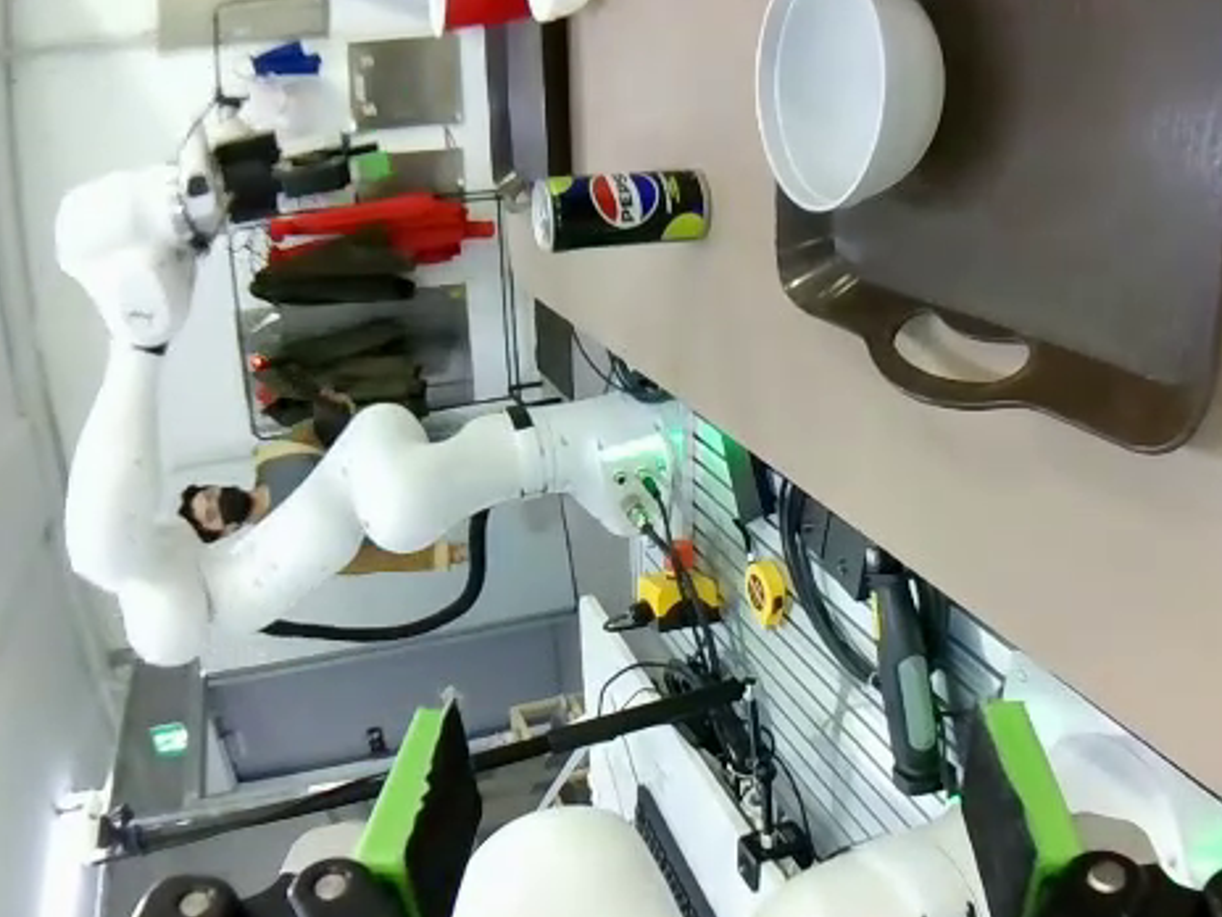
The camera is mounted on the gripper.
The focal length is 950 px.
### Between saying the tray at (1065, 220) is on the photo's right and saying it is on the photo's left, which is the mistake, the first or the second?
the second

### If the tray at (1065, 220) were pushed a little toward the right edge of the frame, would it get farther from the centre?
yes

